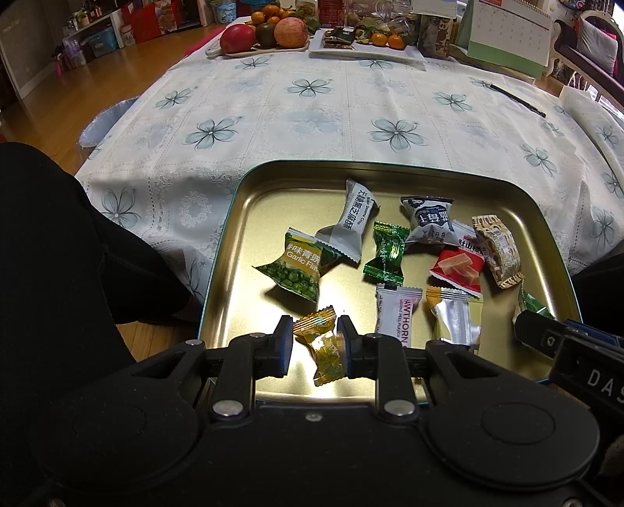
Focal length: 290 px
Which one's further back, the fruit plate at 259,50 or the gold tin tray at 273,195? The fruit plate
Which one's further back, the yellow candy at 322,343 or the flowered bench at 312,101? The flowered bench
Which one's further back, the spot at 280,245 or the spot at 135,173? The spot at 135,173
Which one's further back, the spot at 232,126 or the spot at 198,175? The spot at 232,126
